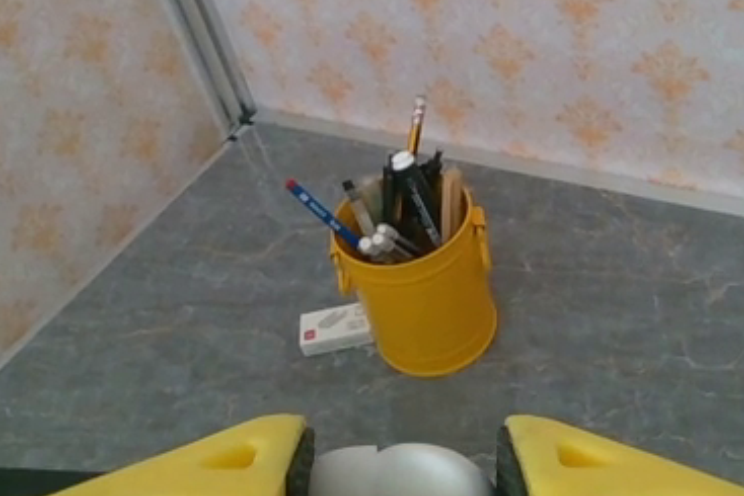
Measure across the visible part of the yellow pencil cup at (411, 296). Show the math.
Actual span ≈ 8.6 cm
Opposite edges: (366, 312), (487, 272)
Span in the image = √((487 − 366)² + (312 − 272)²) = 127 px
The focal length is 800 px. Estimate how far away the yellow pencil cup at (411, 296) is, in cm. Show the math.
Depth = focal length × actual span / span in the image = 800 × 8.6 / 127 = 54.2 cm
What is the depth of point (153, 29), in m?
0.831
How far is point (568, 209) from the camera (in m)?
0.661
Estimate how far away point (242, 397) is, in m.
0.582
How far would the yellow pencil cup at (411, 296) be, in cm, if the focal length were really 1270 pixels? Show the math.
Depth = focal length × actual span / span in the image = 1270 × 8.6 / 127 = 86.0 cm
